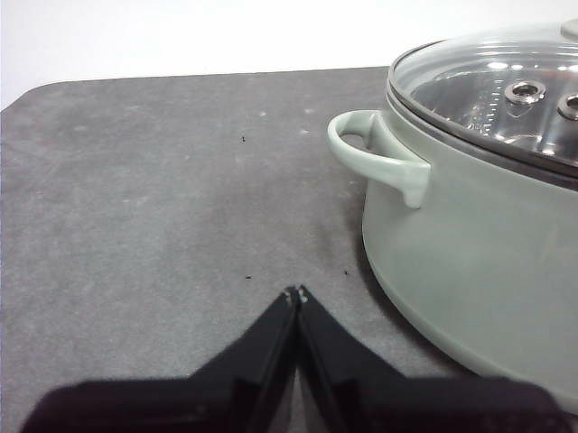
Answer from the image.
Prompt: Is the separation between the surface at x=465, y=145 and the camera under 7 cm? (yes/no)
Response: No.

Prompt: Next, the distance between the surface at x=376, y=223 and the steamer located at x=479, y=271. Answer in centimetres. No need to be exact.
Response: 7

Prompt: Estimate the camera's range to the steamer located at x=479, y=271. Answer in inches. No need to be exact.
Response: 7

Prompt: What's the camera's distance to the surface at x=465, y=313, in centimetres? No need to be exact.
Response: 20

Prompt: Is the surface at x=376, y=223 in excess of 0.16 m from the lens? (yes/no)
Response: Yes.

